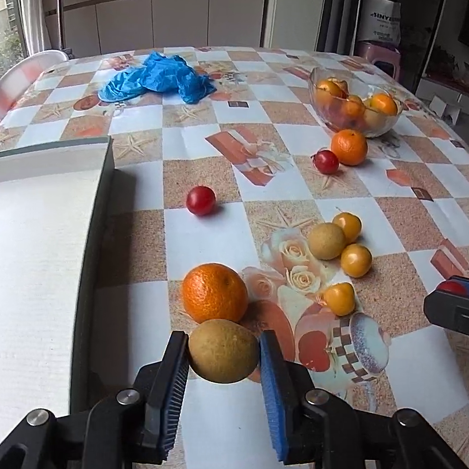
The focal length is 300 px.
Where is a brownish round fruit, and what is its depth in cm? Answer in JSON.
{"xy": [223, 351], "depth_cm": 10.4}
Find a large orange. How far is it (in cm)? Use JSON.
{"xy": [215, 292], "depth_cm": 15.5}
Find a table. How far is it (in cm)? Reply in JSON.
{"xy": [393, 201], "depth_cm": 25.4}
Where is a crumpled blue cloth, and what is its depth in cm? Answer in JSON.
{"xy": [155, 76], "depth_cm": 34.4}
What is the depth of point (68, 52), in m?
1.02
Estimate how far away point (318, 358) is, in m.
0.17
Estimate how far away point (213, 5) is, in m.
1.11
